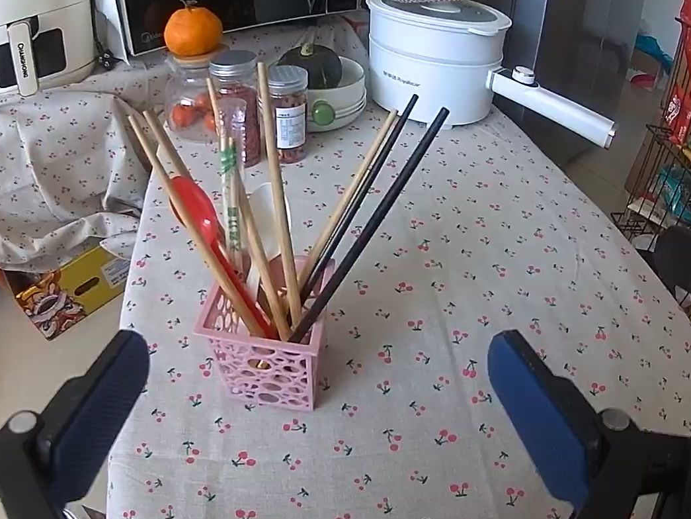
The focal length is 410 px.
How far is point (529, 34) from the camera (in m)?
0.625
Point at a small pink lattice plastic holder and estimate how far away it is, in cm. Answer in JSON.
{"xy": [259, 369], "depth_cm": 25.6}
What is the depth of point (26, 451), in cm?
5.4
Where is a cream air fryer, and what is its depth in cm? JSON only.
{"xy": [28, 8], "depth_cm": 44.9}
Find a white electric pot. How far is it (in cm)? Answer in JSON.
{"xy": [439, 52], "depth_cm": 52.2}
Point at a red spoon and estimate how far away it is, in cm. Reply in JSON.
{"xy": [196, 202], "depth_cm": 25.1}
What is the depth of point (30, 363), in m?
0.618
